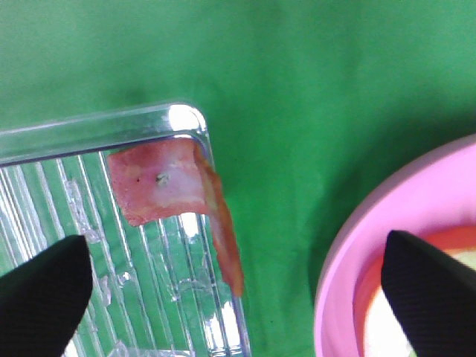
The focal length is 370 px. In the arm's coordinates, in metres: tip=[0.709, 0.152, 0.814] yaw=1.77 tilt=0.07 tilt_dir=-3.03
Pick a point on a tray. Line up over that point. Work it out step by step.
Tray: at (162, 303)
Spot straight below the gripper: (233, 176)
Gap right in the image ≈ -0.039 m
Gap up in the image ≈ -0.079 m
Image right, in the arm's axes = (cos(yaw), sin(yaw)) = (cos(1.77), sin(1.77)) = (-0.198, 0.980)
Image up, in the arm's axes = (-sin(yaw), cos(yaw)) = (-0.980, -0.198)
Move = gap right × image right + gap up × image up = -0.039 × (-0.198, 0.980) + (-0.079) × (-0.980, -0.198) = (0.085, -0.023) m
Goal = tip + move = (0.709, 0.152) + (0.085, -0.023) = (0.794, 0.129) m
Length of the move = √(0.085² + (-0.023)²) = 0.088 m
Already lined up (within 0.02 m)? 0.088 ≥ 0.02, so no
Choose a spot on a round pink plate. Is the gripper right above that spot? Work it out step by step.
Round pink plate: at (428, 196)
Spot straight below the gripper: (233, 176)
Gap right in the image ≈ 0.104 m
Gap up in the image ≈ -0.006 m
Image right, in the arm's axes = (cos(yaw), sin(yaw)) = (cos(1.77), sin(1.77)) = (-0.198, 0.980)
Image up, in the arm's axes = (-sin(yaw), cos(yaw)) = (-0.980, -0.198)
Move = gap right × image right + gap up × image up = 0.104 × (-0.198, 0.980) + (-0.006) × (-0.980, -0.198) = (-0.015, 0.103) m
Goal = tip + move = (0.709, 0.152) + (-0.015, 0.103) = (0.694, 0.255) m
Length of the move = √((-0.015)² + 0.103²) = 0.104 m
Lined up (within 0.02 m)? 0.104 ≥ 0.02, so no
